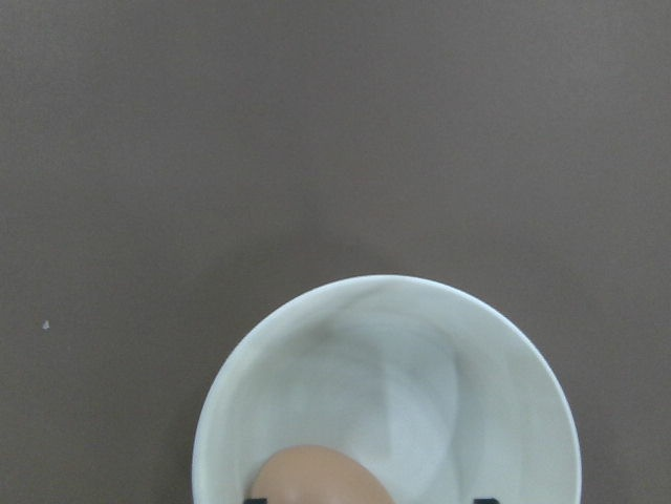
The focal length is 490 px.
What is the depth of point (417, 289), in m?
0.156
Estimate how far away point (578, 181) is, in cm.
20.7
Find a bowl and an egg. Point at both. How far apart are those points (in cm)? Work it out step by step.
Bowl: pixel (394, 372), depth ≈ 19.0 cm
Egg: pixel (301, 475), depth ≈ 17.2 cm
Difference in the image plane ≈ 4.7 cm
Depth difference = 19.0 - 17.2 = 1.8 cm
Total distance = √(difference in the image plane² + depth difference²) = √(4.7² + 1.8²) = 5.0 cm
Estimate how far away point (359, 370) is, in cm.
19.0
